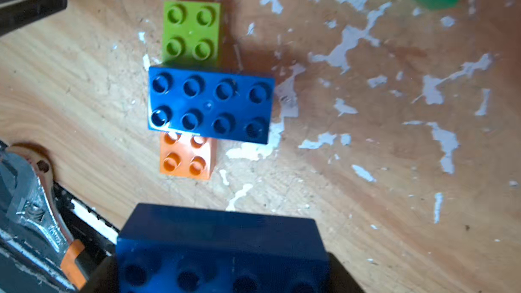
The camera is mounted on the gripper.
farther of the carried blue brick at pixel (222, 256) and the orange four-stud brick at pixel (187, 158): The orange four-stud brick.
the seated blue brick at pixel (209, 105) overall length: 6 centimetres.
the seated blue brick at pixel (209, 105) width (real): 3 centimetres.
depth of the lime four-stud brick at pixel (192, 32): 16 centimetres.
